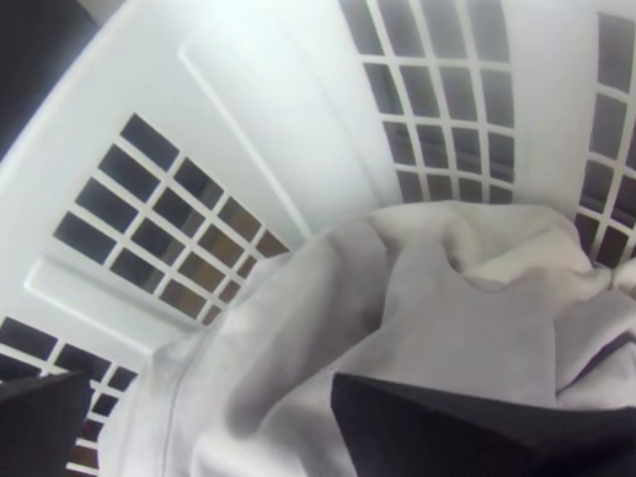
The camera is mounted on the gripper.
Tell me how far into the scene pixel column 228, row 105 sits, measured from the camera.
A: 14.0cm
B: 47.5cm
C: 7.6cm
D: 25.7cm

D

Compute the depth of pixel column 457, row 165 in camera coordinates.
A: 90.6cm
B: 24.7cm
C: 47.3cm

B

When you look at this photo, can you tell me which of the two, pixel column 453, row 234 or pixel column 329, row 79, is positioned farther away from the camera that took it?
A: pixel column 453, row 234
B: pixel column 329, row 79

B

